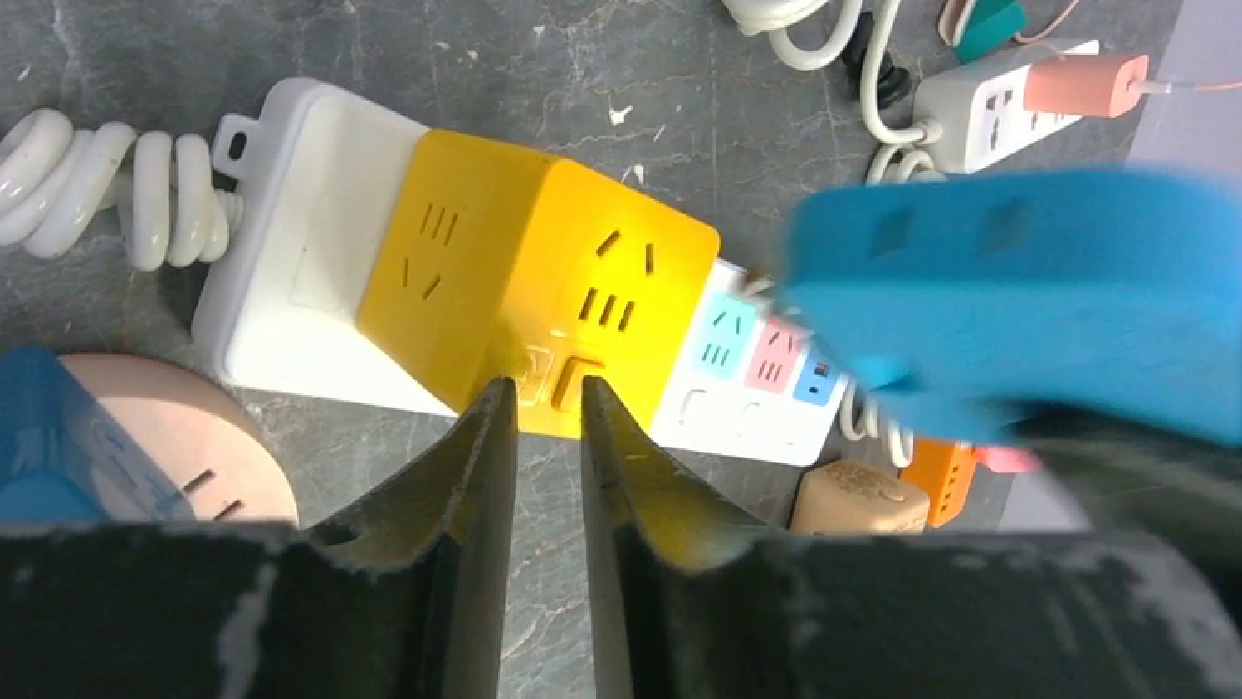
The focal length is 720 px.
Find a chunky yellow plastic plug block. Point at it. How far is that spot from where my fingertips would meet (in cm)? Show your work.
Where the fingertips would meet: at (543, 393), depth ≈ 14.9 cm
Chunky yellow plastic plug block: at (538, 274), depth ≈ 15.0 cm
Forward = object depth - fingertip depth = 15.0 - 14.9 = 0.1 cm
Right of the fingertips ≈ -0.1 cm
Down from the fingertips ≈ -2.4 cm
Distance = sqrt(forward^2 + right^2 + down^2) = sqrt(0.1^2 + (-0.1)^2 + (-2.4)^2) = 2.4 cm
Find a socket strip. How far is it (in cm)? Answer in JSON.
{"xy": [968, 97], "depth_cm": 36.3}
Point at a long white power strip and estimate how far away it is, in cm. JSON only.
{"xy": [319, 155], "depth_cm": 17.3}
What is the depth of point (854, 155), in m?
0.364
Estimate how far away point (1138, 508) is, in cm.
11.5
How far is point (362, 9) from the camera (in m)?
0.199
